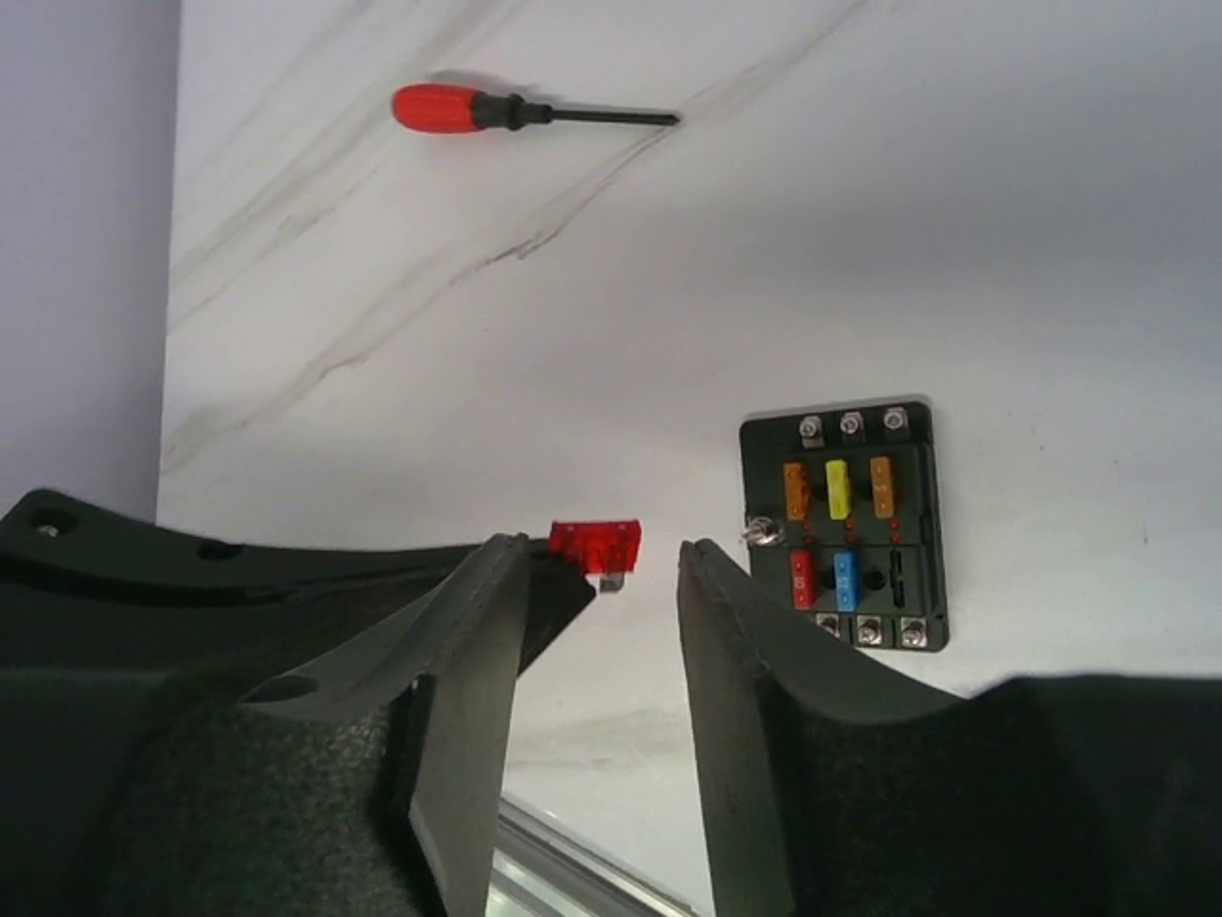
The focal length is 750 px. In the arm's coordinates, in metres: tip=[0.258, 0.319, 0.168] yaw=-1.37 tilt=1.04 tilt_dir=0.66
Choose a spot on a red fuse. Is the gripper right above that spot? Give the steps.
Red fuse: pixel (604, 549)
Where the gripper would land: (834, 517)
Error right in the picture ≈ -0.002 m
Error up in the picture ≈ 0.000 m
Picture right, in the arm's axes = (cos(yaw), sin(yaw)) = (cos(-1.37), sin(-1.37)) = (0.199, -0.980)
Picture up, in the arm's axes = (-sin(yaw), cos(yaw)) = (0.980, 0.199)
Move = error right * picture right + error up * picture up = -0.002 * (0.199, -0.980) + 0.000 * (0.980, 0.199) = (0.000, 0.002) m
Goal = tip + move = (0.258, 0.319) + (0.000, 0.002) = (0.258, 0.321) m
Length of the move = sqrt(0.000^2 + 0.002^2) = 0.002 m
Lined up (within 0.02 m)? 0.002 < 0.02, so yes
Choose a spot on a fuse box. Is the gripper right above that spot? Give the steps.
Fuse box: pixel (842, 535)
Where the gripper would land: (834, 517)
Error right in the picture ≈ 0.001 m
Error up in the picture ≈ -0.007 m
Picture right, in the arm's axes = (cos(yaw), sin(yaw)) = (cos(-1.37), sin(-1.37)) = (0.199, -0.980)
Picture up, in the arm's axes = (-sin(yaw), cos(yaw)) = (0.980, 0.199)
Move = error right * picture right + error up * picture up = 0.001 * (0.199, -0.980) + (-0.007) * (0.980, 0.199) = (-0.007, -0.002) m
Goal = tip + move = (0.258, 0.319) + (-0.007, -0.002) = (0.251, 0.317) m
Length of the move = sqrt((-0.007)^2 + (-0.002)^2) = 0.007 m
Lined up (within 0.02 m)? 0.007 < 0.02, so yes
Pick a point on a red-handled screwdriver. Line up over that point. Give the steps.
Red-handled screwdriver: pixel (430, 106)
Where the gripper would land: (834, 517)
Error right in the picture ≈ -0.195 m
Error up in the picture ≈ 0.193 m
Picture right, in the arm's axes = (cos(yaw), sin(yaw)) = (cos(-1.37), sin(-1.37)) = (0.199, -0.980)
Picture up, in the arm's axes = (-sin(yaw), cos(yaw)) = (0.980, 0.199)
Move = error right * picture right + error up * picture up = -0.195 * (0.199, -0.980) + 0.193 * (0.980, 0.199) = (0.150, 0.230) m
Goal = tip + move = (0.258, 0.319) + (0.150, 0.230) = (0.408, 0.549) m
Length of the move = sqrt(0.150^2 + 0.230^2) = 0.275 m
Lined up already (within 0.02 m)? 0.275 >= 0.02, so no
